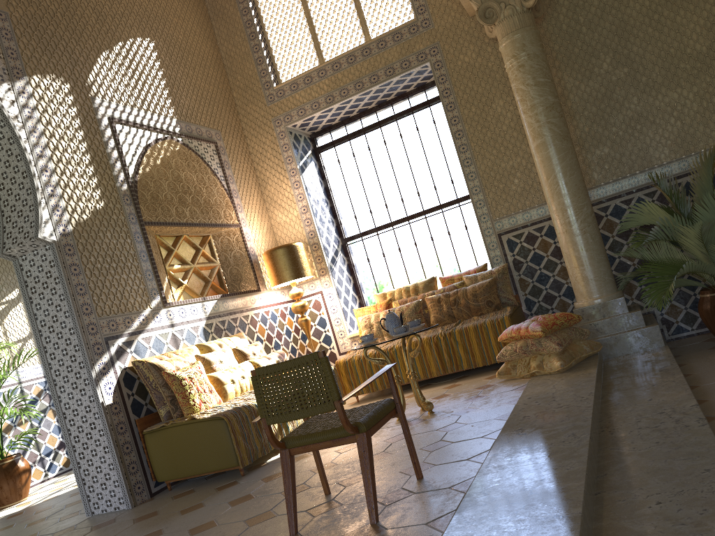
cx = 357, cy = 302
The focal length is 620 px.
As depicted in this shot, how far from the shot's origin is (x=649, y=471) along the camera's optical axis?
4108 mm

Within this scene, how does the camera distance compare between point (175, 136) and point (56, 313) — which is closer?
point (56, 313)

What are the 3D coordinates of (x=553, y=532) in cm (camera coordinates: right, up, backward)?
(102, -120, -321)

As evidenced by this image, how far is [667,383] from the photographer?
617 cm

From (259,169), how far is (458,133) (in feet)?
12.4

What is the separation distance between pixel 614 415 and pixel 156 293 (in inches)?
226

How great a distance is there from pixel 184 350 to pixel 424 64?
6.02 meters

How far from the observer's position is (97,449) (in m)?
6.97

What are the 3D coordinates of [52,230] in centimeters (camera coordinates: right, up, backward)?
(-343, 81, -697)

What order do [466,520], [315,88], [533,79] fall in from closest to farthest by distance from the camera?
[466,520] → [533,79] → [315,88]

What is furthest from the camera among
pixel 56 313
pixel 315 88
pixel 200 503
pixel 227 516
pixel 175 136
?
pixel 315 88

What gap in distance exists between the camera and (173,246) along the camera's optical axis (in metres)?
9.24

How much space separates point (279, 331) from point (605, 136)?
607cm

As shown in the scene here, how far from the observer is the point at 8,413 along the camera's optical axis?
1039 cm

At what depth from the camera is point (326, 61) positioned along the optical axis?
11165 mm

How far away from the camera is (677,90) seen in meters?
8.83

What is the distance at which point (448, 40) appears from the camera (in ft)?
32.7

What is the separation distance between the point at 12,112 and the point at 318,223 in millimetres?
5476

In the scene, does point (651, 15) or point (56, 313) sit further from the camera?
point (651, 15)

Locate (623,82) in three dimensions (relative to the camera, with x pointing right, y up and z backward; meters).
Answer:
(3.90, 3.24, -9.08)

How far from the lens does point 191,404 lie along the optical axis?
7.09m

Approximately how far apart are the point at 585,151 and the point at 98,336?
733 cm

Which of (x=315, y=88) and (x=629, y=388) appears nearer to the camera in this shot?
(x=629, y=388)
